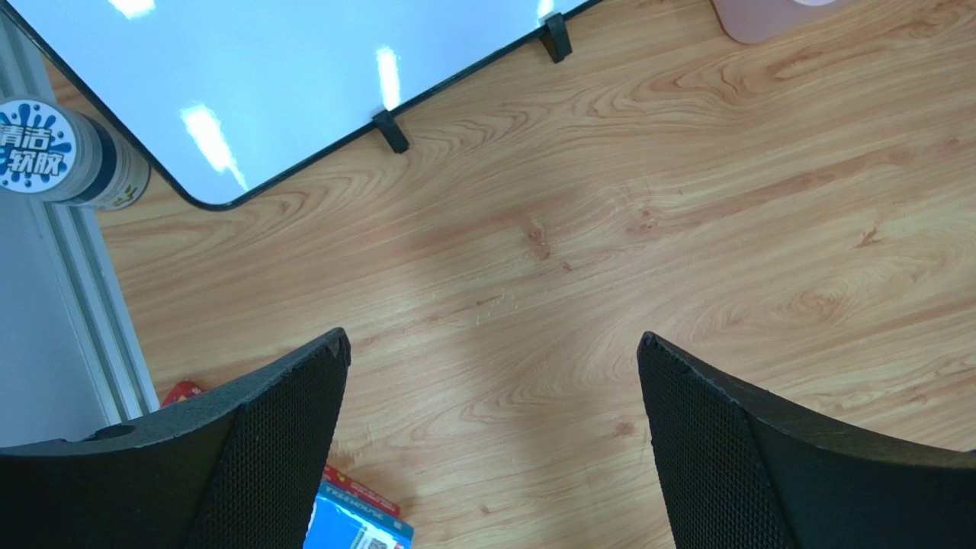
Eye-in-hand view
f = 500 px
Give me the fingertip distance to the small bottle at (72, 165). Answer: ~32.6 cm
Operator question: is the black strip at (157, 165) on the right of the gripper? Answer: no
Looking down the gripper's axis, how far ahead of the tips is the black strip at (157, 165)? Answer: ~18.2 cm
